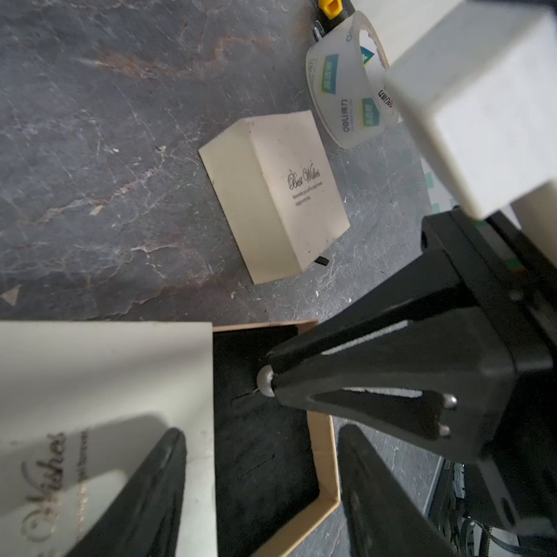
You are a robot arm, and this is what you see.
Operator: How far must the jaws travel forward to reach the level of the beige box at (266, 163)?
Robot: 10.2 cm.
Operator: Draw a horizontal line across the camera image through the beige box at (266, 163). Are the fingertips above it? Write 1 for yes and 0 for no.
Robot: 0.
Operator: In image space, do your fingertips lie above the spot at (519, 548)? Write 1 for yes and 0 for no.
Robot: 1.
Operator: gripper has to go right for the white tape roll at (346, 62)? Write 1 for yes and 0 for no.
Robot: 1
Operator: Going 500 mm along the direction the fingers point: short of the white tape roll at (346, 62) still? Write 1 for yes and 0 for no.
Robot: 0
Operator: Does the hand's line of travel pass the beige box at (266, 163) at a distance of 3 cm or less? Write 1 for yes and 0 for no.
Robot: 0
